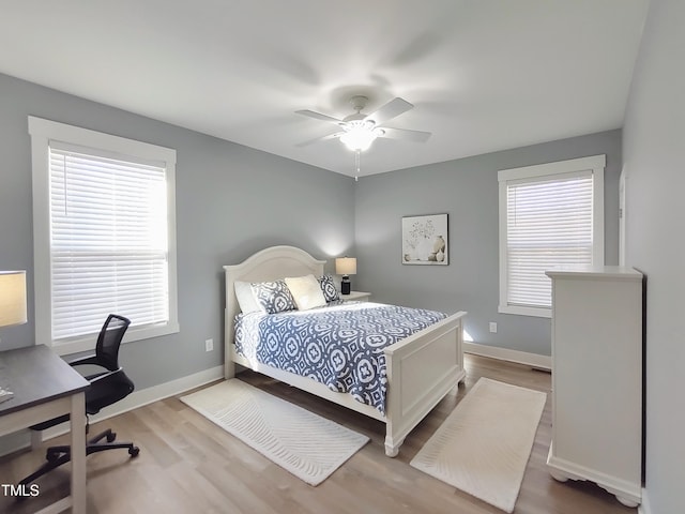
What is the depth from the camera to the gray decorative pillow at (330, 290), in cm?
412.5
